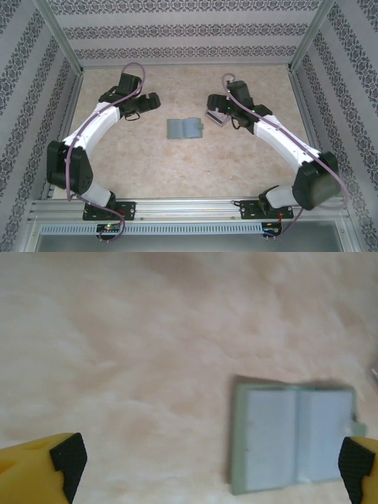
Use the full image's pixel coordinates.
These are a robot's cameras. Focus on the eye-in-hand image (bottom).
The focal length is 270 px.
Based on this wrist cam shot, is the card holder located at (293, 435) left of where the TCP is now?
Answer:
no
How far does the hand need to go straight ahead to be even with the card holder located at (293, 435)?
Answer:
~13.6 centimetres
